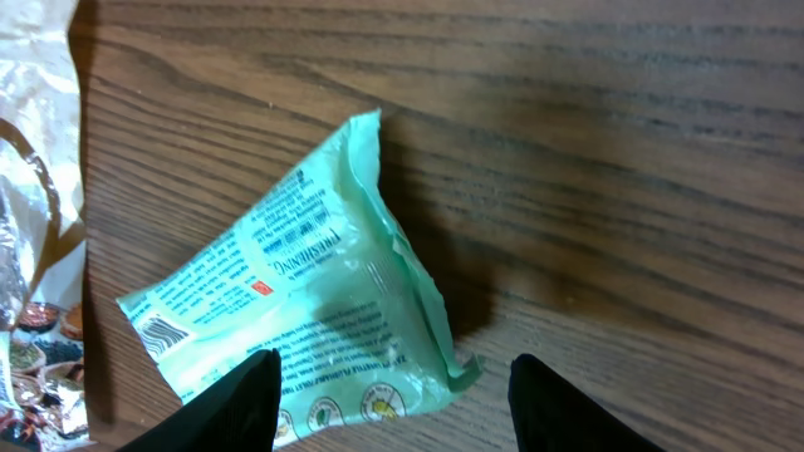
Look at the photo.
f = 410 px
Which is horizontally closer to the left edge of the image, the snack pouch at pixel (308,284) or the barcode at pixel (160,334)?
the barcode
Suppose a bug flipped the camera feed horizontally. Would the snack pouch then show up to the right or left of the barcode?
left
With sorted(objs, key=lambda o: -o.x), would the bag at pixel (43,407) appear before or after a detection at the image's centre column?
after
